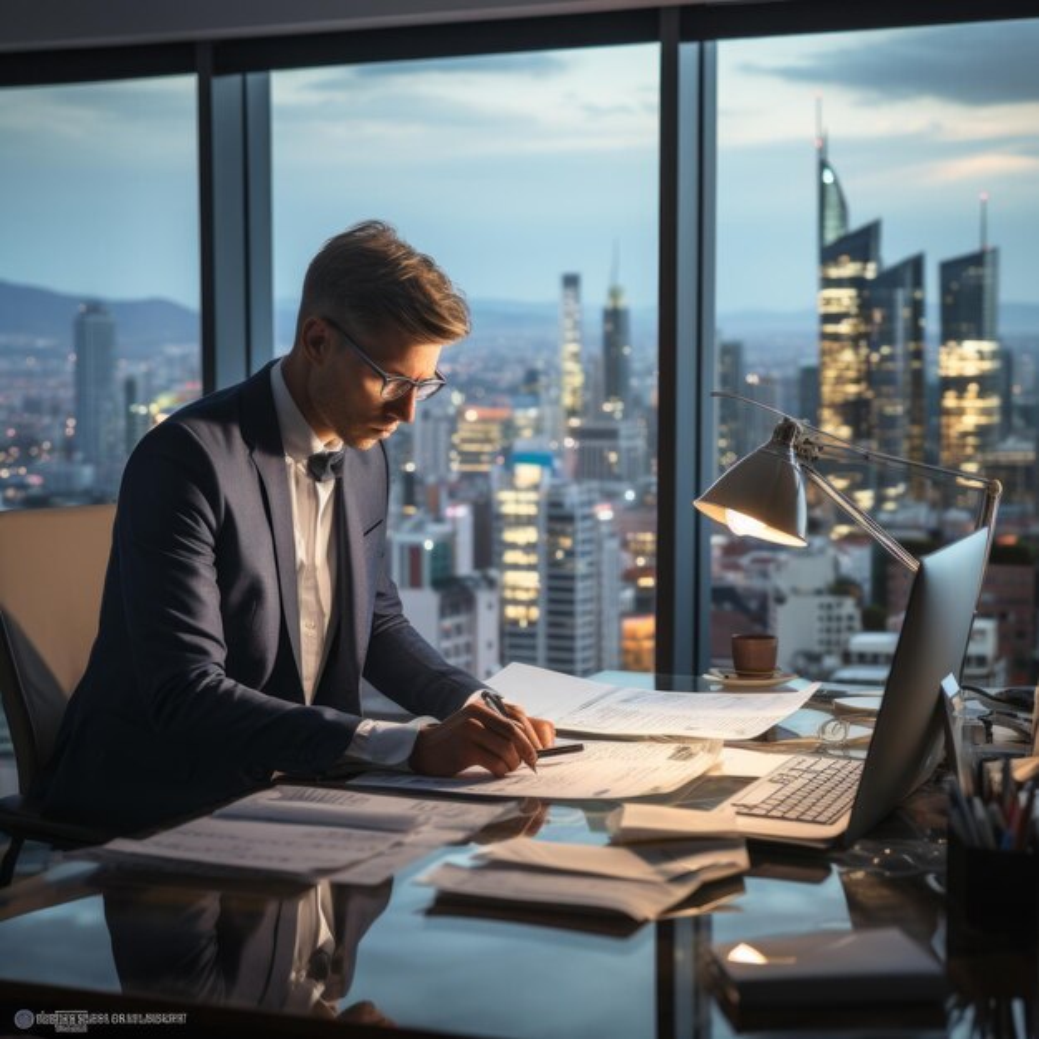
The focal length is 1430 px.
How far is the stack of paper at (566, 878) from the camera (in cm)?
129.7
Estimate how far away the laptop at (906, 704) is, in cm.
152.8
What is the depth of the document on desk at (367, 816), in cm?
151.6
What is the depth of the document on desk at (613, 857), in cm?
134.0
